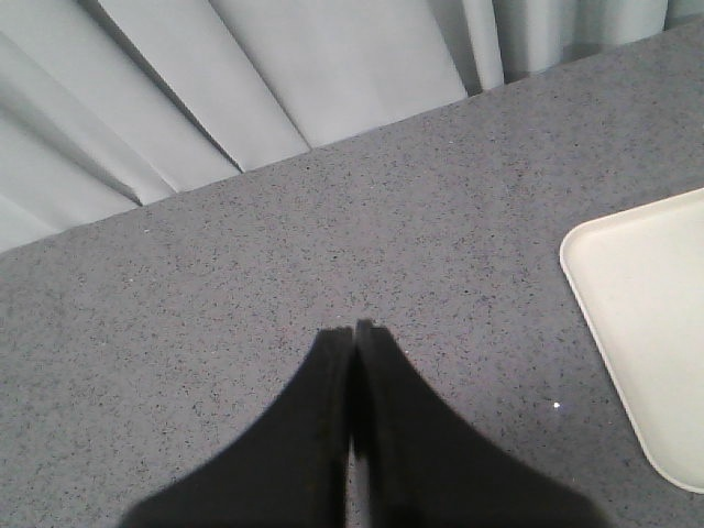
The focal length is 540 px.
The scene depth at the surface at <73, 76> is 0.510m.
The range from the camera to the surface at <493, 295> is 0.477m.
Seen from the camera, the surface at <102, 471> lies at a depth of 0.503m.
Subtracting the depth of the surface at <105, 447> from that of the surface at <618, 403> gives -0.115m.
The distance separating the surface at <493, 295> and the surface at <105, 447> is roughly 0.391m.
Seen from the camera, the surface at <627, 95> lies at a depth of 0.547m.
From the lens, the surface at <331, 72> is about 0.571m away.
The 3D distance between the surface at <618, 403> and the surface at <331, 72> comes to 0.406m.
